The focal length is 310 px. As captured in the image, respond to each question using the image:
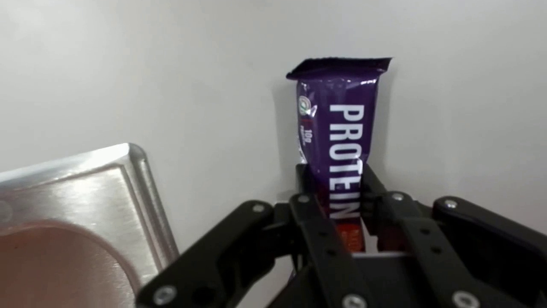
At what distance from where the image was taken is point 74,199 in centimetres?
17.4

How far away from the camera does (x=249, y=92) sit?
0.165 meters

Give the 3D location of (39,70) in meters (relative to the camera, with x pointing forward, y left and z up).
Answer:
(0.159, 0.119, 0.043)

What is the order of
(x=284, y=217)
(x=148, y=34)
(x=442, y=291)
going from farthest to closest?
1. (x=148, y=34)
2. (x=284, y=217)
3. (x=442, y=291)

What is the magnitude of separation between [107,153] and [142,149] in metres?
0.018

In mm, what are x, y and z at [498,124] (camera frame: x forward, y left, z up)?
(173, -123, 17)

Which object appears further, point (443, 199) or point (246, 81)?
point (246, 81)

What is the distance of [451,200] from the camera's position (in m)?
0.122

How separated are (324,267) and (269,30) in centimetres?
12.0

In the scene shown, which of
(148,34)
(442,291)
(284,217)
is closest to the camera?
(442,291)

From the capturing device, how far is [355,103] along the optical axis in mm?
132

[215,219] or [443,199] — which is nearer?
[443,199]

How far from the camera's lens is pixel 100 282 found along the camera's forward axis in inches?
7.39

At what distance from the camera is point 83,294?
0.189 meters

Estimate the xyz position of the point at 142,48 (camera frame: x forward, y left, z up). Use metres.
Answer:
(0.158, 0.067, 0.054)

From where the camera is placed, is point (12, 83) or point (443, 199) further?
point (12, 83)

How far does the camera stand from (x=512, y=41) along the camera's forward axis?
6.38 inches

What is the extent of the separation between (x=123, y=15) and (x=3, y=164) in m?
0.105

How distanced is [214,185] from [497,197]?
16.5 centimetres

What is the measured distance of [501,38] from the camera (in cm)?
16.2

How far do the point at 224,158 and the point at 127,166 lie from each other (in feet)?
0.170

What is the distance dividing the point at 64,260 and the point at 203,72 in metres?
0.136

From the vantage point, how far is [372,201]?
14.1 cm
